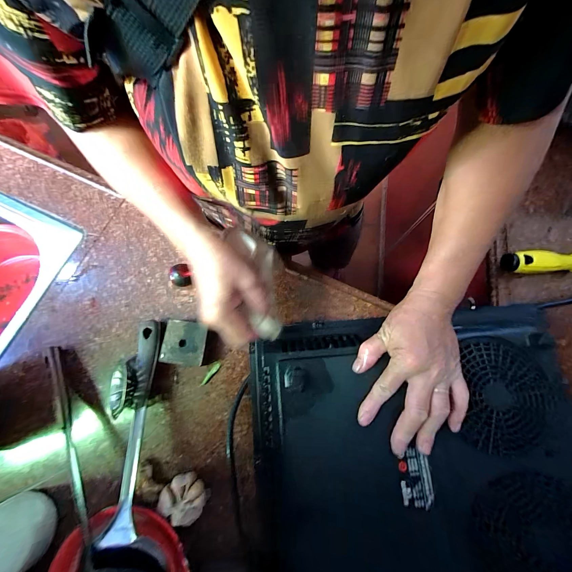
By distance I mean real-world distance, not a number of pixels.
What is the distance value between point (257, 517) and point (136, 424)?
0.188m

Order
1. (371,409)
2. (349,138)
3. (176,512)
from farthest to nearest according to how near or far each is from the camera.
(176,512) → (371,409) → (349,138)

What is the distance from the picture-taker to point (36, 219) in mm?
446

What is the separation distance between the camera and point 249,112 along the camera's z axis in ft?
0.612

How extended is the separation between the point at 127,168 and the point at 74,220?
0.858 ft

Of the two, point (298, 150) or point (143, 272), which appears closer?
point (298, 150)

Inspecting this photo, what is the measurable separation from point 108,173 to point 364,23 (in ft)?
0.908

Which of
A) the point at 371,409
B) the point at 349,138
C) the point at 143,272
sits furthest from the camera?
the point at 143,272

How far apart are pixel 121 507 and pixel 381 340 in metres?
0.343

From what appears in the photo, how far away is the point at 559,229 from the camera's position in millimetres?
409

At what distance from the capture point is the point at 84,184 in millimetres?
458

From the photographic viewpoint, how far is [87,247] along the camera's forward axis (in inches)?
16.71

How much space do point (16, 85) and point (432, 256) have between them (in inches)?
16.58

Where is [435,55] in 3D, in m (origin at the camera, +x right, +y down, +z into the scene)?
(0.091, -0.141, 0.156)

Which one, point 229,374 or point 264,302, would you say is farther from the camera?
point 229,374

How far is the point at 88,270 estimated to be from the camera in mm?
412

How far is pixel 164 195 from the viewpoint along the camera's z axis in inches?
10.59

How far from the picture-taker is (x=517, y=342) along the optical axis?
0.290m

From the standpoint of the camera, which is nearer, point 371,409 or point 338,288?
point 371,409

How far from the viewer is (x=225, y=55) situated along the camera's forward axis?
0.159 meters

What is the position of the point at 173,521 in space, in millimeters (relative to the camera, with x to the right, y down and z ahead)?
(-129, 270, 293)

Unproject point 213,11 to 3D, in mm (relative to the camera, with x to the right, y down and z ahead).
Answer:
(-38, -146, 136)

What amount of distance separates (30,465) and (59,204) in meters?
0.403
